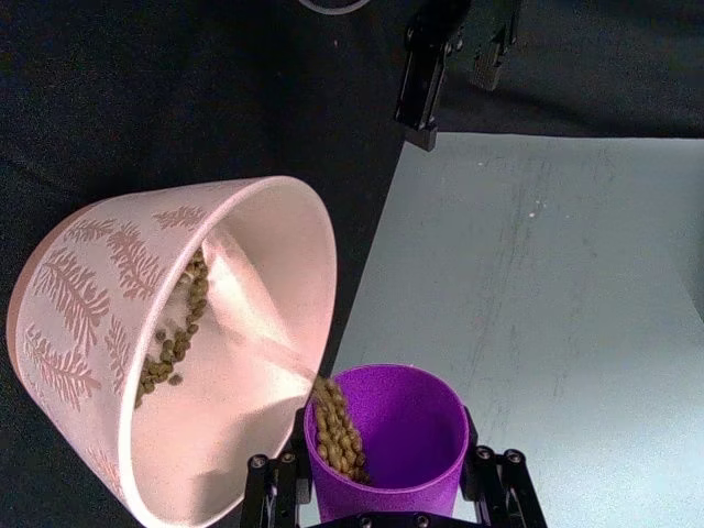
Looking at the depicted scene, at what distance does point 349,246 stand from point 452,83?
481mm

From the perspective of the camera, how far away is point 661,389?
0.660 meters

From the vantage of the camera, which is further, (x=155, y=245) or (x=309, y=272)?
(x=309, y=272)

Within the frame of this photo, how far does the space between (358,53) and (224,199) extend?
0.295 metres

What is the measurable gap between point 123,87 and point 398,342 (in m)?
0.665

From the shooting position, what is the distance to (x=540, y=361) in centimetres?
71.2

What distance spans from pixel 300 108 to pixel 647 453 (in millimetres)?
703

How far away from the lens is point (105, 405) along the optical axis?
116 millimetres

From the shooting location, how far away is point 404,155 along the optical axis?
892 mm

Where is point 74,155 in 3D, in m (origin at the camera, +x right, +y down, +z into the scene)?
(-0.107, -0.042, 0.165)

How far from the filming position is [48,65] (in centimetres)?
15.0

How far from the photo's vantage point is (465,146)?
862 millimetres

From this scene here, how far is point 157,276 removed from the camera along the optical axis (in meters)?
0.118

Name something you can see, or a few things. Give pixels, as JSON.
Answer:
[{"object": "mung beans", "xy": [340, 429]}]

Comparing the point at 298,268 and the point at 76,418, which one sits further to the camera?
the point at 298,268

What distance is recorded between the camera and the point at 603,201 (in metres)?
0.763

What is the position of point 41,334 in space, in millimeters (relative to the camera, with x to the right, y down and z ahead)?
(-99, 23, 138)

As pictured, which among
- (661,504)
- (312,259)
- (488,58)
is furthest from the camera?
(661,504)
